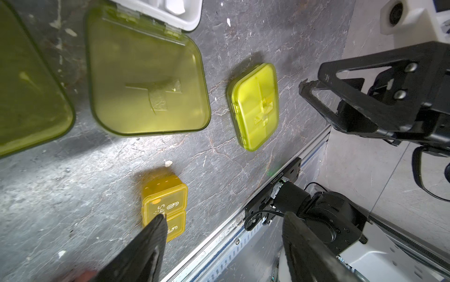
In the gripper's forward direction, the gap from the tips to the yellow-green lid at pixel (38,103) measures 0.9 inches.
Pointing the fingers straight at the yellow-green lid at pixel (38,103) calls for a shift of 4.0 inches left and 2.5 inches up.
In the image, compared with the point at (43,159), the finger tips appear lower.
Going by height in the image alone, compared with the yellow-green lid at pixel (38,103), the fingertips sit lower.
